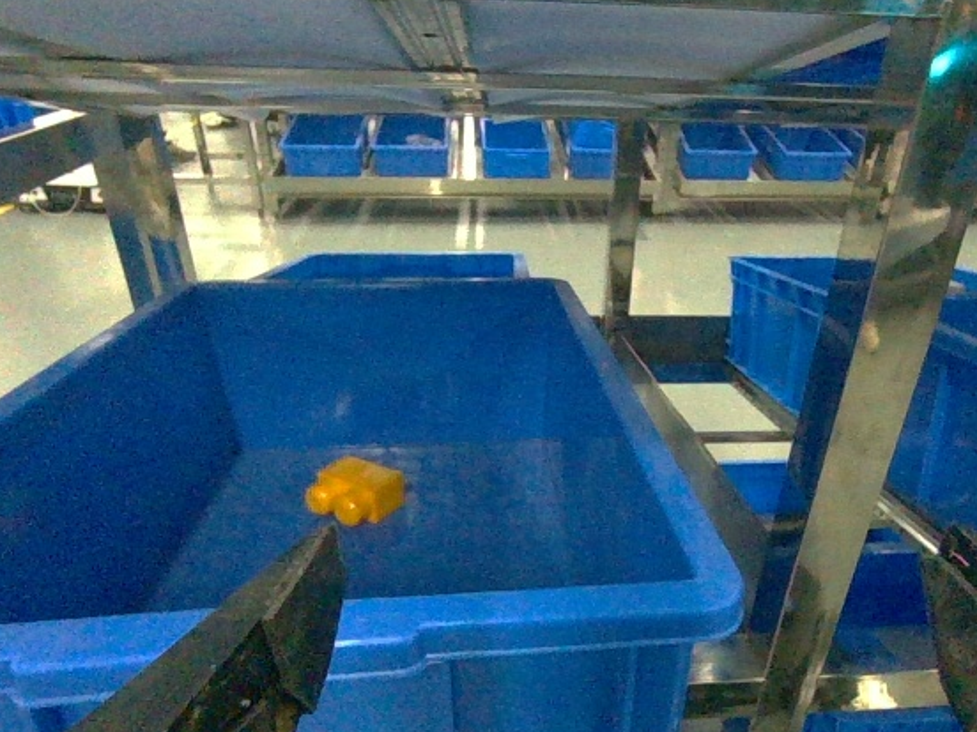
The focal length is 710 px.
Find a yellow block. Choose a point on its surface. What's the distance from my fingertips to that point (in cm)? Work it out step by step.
Where the fingertips would meet: pixel (632, 561), depth: about 10.0 cm
Yellow block: pixel (354, 488), depth: about 58.0 cm
Forward = object depth - fingertip depth = 58.0 - 10.0 = 48.0 cm
Right of the fingertips: about -18.5 cm
Down from the fingertips: about 4.9 cm
Total distance = sqrt(forward^2 + right^2 + down^2) = sqrt(48.0^2 + (-18.5)^2 + 4.9^2) = 51.7 cm
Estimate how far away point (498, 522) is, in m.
0.588
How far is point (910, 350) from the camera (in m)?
0.327
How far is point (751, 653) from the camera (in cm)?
45.1
